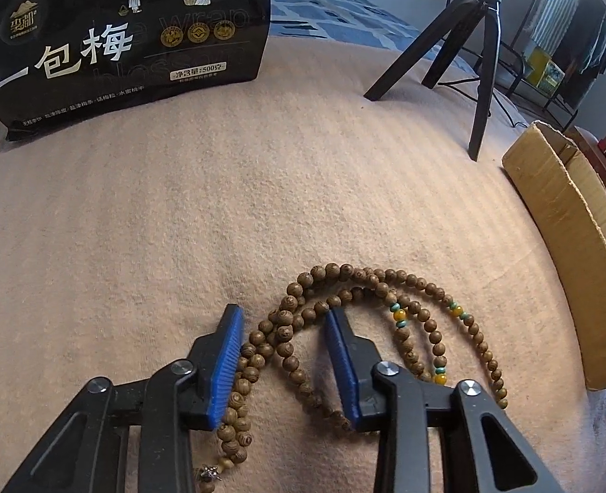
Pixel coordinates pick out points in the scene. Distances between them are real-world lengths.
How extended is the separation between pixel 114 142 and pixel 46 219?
2.76 inches

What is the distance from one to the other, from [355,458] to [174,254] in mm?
125

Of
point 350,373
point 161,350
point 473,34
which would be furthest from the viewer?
point 473,34

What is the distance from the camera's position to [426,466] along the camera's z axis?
4.4 cm

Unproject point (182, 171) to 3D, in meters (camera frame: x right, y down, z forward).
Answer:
(-0.070, -0.043, 0.151)

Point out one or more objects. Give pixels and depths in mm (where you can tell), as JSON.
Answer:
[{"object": "cardboard box wall", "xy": [571, 249]}, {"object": "black snack bag", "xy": [124, 37], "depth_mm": 129}, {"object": "blanket", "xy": [141, 235], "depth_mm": 126}, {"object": "long brown wooden bead necklace", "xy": [382, 289]}, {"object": "black tripod", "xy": [451, 46], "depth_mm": 228}]

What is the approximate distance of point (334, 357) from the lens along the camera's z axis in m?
0.101

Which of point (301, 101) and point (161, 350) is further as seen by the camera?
point (301, 101)

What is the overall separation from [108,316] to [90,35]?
0.614 ft

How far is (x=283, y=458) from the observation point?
9.2 centimetres

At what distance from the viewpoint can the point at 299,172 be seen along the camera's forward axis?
0.168m

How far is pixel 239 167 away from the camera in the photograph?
0.161m

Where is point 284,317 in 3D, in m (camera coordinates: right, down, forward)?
(-0.007, 0.029, 0.116)

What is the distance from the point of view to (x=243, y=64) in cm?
19.9

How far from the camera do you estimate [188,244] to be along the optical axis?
13.0 cm

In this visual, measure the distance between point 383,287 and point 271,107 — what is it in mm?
155

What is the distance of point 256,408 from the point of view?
0.101 metres

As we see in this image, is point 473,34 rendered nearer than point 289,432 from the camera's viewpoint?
No
